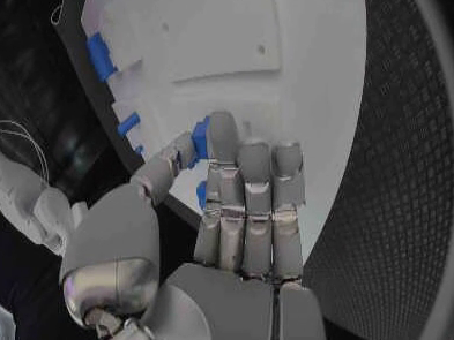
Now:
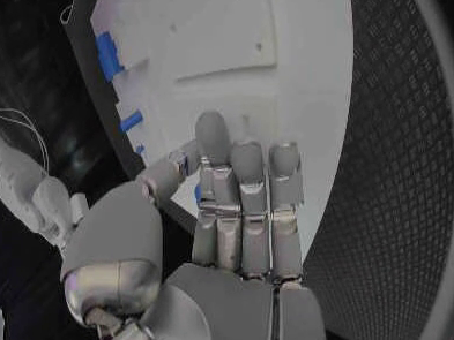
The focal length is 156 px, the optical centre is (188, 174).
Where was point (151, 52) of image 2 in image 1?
[145, 52]
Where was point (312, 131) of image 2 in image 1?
[318, 140]
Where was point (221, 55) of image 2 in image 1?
[220, 58]
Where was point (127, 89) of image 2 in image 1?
[122, 90]
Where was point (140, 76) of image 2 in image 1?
[135, 78]
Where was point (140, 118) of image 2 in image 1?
[137, 119]
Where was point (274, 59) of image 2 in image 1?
[278, 63]
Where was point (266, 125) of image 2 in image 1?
[269, 132]
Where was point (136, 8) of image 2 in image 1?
[127, 7]
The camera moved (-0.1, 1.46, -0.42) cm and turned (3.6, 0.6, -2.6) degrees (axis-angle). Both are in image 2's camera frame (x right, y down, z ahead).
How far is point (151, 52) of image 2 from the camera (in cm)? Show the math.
In image 1: (145, 52)
Lens distortion: too large to triangulate
Estimated depth ≈ 16.1 cm
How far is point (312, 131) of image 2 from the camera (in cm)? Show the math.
In image 1: (318, 140)
Lens distortion: too large to triangulate
Estimated depth ≈ 8.7 cm
